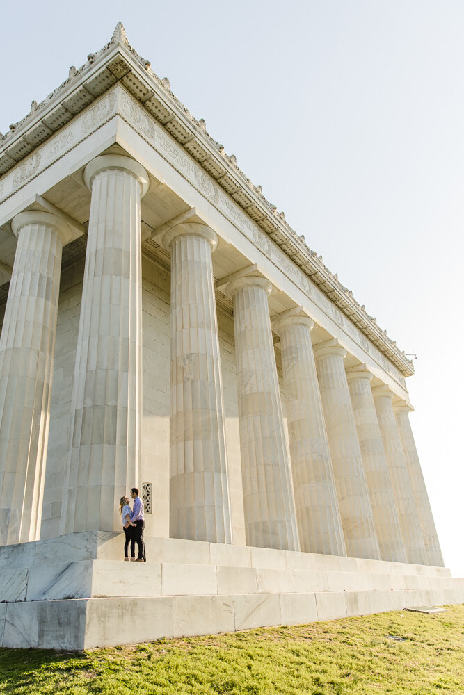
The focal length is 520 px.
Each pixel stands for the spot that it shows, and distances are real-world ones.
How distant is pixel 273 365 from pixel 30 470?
15.1 metres

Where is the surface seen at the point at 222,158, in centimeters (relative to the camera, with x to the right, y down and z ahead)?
(-58, -1130, 3095)

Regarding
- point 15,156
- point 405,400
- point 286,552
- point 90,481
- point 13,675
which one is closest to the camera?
point 13,675

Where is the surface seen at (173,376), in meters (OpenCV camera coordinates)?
(-2.77, 1.37, 24.50)

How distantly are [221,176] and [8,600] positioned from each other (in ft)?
81.0

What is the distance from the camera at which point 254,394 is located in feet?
97.2

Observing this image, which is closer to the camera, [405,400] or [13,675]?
[13,675]

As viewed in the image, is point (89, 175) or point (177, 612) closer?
point (177, 612)

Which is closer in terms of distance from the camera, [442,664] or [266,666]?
[266,666]

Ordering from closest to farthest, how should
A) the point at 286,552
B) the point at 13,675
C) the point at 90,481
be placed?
the point at 13,675 → the point at 90,481 → the point at 286,552

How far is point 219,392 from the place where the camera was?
2453 centimetres

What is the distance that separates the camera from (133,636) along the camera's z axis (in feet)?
42.1

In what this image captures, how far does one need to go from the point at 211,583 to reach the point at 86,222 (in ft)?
67.9

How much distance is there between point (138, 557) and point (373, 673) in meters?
7.09

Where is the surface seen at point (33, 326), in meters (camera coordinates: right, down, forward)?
(-9.05, -0.93, 23.55)

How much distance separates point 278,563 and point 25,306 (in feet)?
53.3

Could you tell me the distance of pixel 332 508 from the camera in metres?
31.8

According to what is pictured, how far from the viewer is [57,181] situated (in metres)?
25.6

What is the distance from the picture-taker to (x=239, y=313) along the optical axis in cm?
3275

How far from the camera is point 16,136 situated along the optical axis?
28672 mm

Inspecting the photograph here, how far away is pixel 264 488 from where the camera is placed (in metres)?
27.1

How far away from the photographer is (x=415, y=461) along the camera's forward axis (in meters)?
53.7

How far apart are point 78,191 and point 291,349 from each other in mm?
18318
